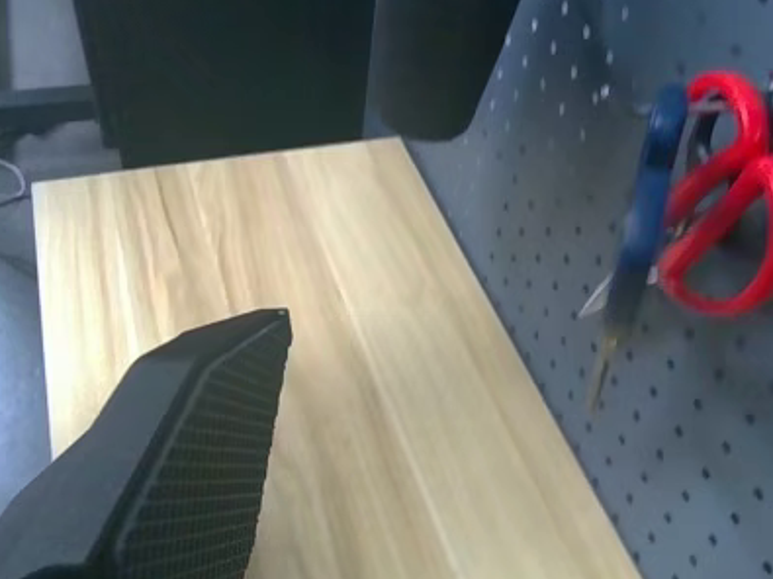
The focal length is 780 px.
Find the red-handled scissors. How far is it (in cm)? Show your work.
Location: (746, 165)
Edge pixels: (718, 313), (757, 89)
Apparent size = √((757 - 718)² + (313 - 89)²) = 227 px
Real size ≈ 7.9 cm
Distance = focal length × real size / apparent size = 780 × 7.9 / 227 = 27.1 cm
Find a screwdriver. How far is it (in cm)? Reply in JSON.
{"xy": [642, 223], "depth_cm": 25.5}
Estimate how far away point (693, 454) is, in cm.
36.7
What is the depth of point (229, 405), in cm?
8.2
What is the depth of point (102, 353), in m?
0.473
